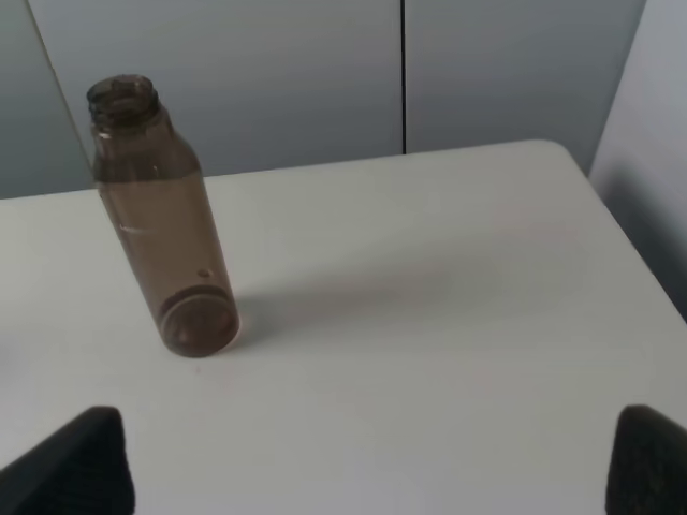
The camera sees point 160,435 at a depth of 17.9 inches.
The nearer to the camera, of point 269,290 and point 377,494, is point 377,494.
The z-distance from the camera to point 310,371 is 19.3 inches.
